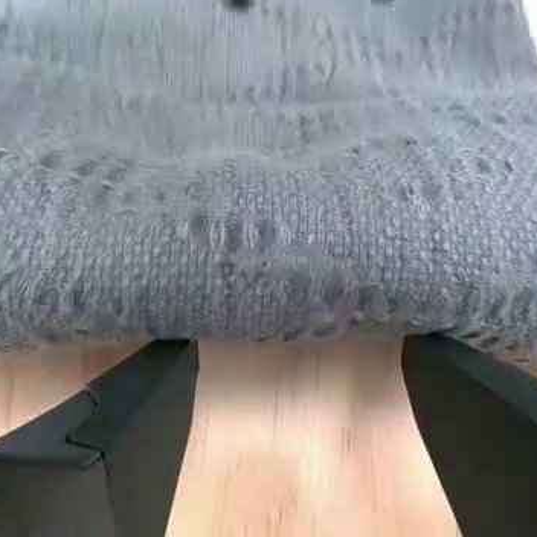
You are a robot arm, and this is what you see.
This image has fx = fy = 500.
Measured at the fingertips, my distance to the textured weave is 6 centimetres.
